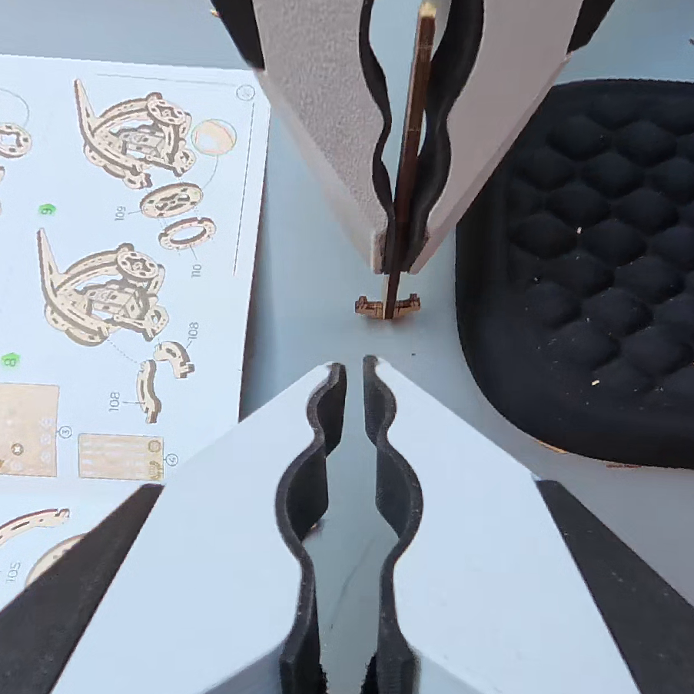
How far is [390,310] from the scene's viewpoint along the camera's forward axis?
0.625 feet

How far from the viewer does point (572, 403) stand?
172 millimetres

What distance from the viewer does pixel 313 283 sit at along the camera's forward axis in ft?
0.663

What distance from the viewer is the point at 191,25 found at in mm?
236

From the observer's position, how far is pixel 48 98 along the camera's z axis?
221mm

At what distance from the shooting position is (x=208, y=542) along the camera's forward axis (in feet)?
0.272

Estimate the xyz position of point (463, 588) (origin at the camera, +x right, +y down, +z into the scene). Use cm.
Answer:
(1.5, 3.1, 7.4)

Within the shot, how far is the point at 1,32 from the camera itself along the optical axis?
232 millimetres

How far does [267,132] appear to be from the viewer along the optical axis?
221 millimetres

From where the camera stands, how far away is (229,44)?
0.234 meters
